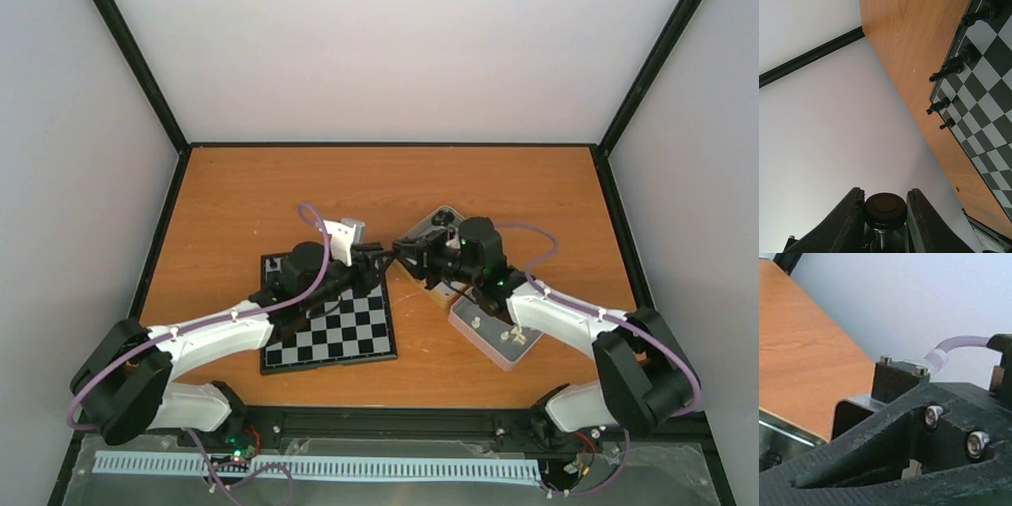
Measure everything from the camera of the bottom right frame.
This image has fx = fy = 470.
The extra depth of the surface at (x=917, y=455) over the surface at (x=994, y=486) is 41 mm.
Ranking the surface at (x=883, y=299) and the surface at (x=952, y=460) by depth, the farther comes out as the surface at (x=883, y=299).
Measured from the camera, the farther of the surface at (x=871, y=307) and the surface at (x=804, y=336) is the surface at (x=871, y=307).
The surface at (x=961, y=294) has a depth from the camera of 718 mm.
